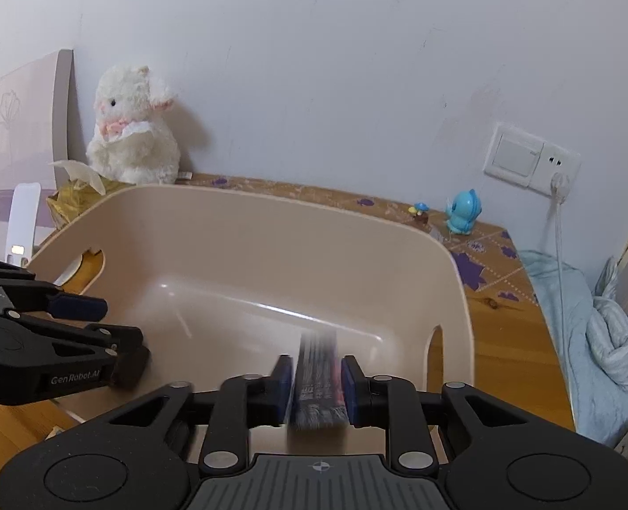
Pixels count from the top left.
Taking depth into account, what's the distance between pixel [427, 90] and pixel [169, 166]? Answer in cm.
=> Around 42.2 cm.
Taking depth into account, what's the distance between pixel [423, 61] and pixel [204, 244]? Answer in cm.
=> Around 39.1 cm.
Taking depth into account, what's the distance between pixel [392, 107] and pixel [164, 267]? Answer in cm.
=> Around 38.5 cm.
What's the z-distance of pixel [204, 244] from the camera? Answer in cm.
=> Around 30.2 cm.
